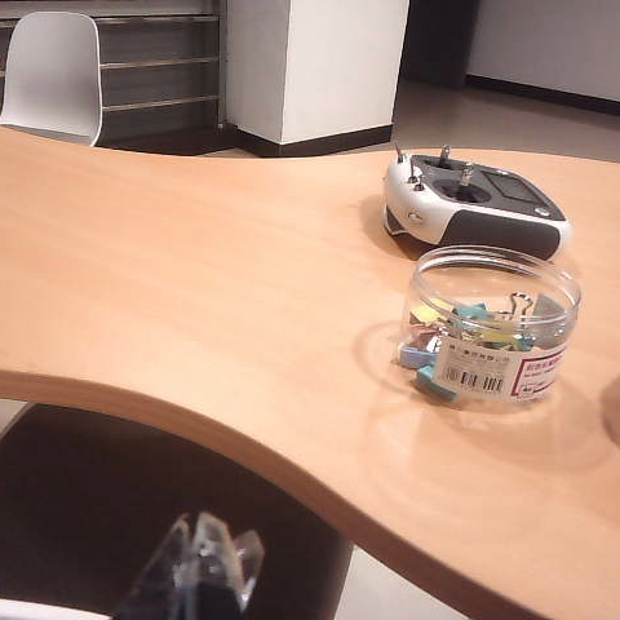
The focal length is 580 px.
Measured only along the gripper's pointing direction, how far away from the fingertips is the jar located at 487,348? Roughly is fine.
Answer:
22 centimeters along the approach axis.
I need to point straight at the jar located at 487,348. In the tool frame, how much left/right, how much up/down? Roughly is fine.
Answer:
Shift 15 centimeters to the right and 10 centimeters down.
